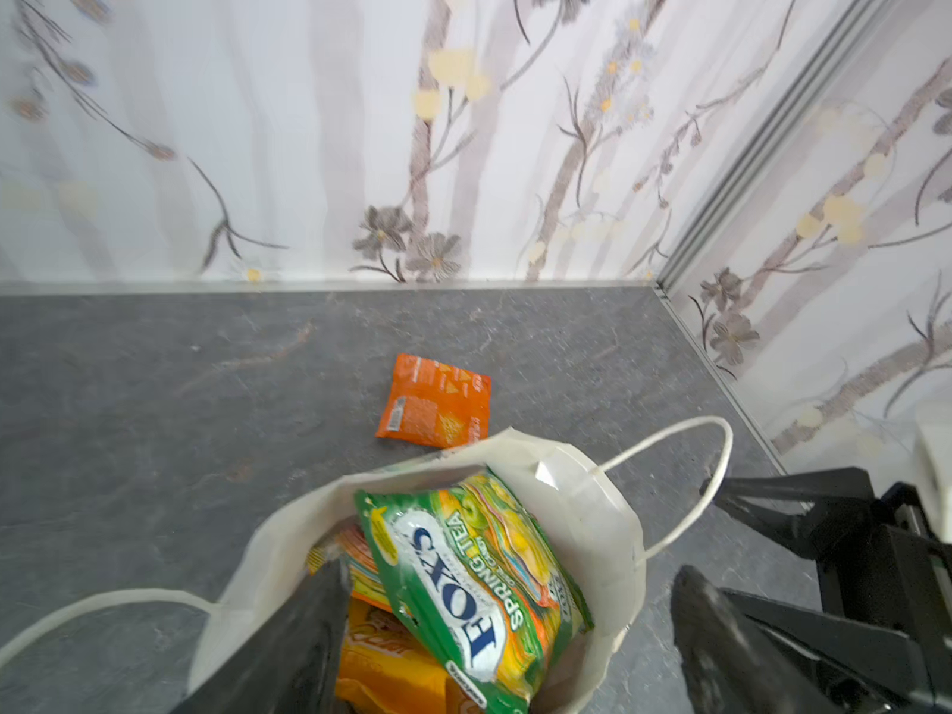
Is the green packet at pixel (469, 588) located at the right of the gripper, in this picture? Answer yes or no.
No.

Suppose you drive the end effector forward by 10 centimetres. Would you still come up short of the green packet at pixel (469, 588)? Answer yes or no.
No.

